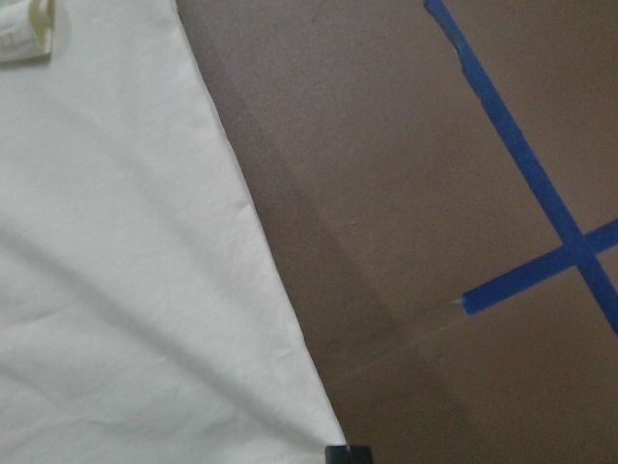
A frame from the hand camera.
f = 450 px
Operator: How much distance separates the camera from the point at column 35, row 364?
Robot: It's about 0.200 m away.
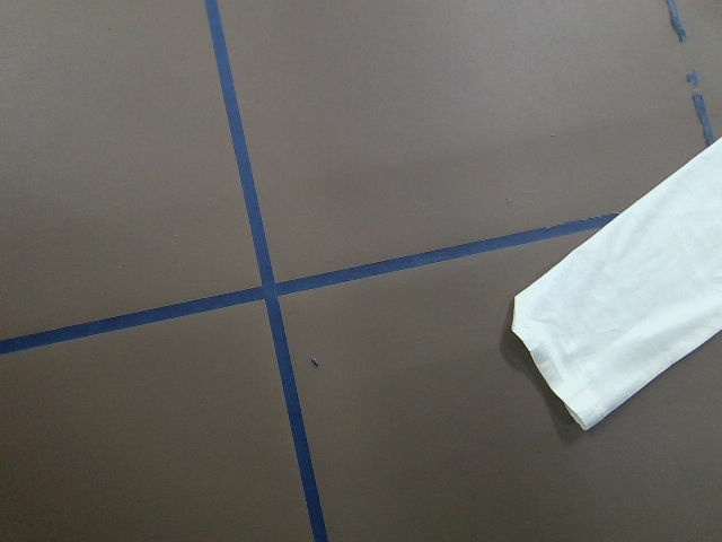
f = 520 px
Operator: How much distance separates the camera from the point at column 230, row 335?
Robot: It's about 0.395 m away.
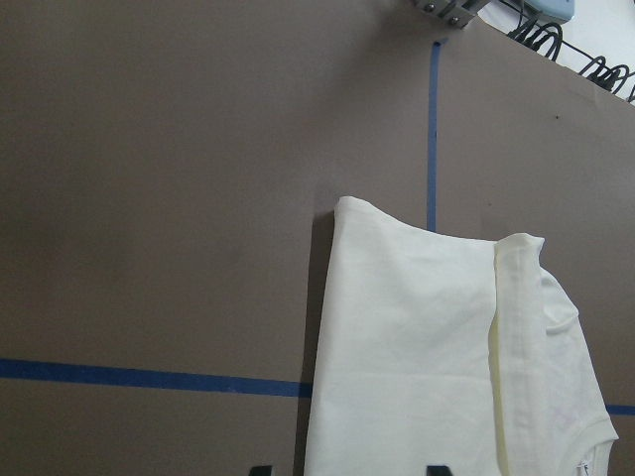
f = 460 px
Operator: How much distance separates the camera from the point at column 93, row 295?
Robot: It's about 0.276 m away.
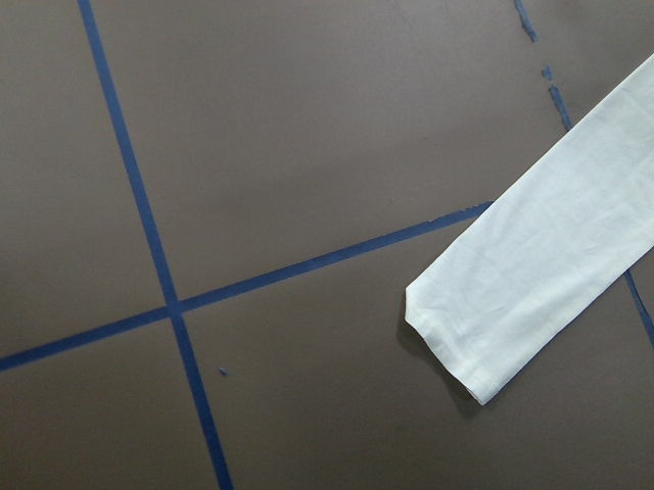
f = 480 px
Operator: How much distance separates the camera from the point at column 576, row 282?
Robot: It's about 0.433 m away.
